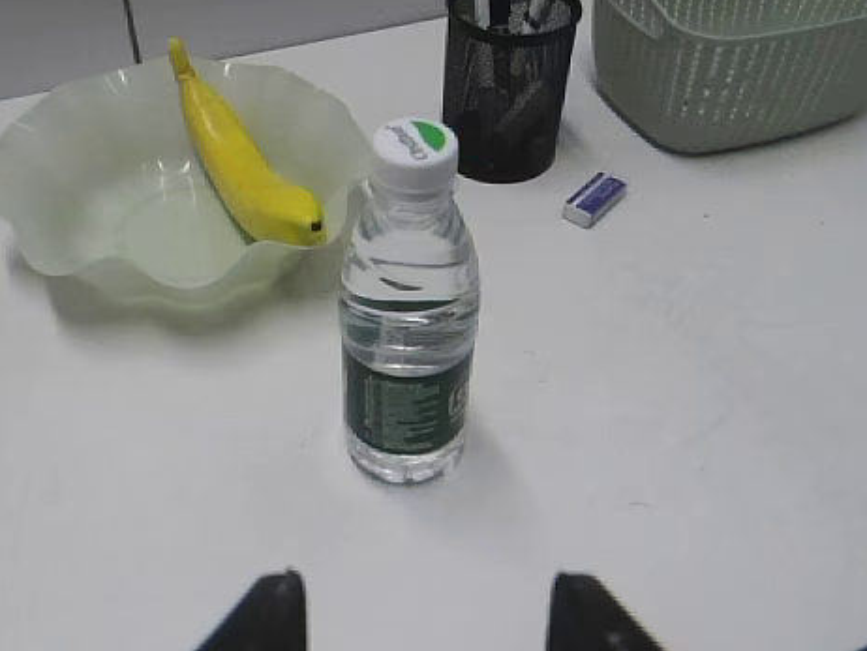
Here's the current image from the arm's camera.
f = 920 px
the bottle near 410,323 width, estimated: 56 mm.
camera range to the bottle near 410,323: 356 mm.
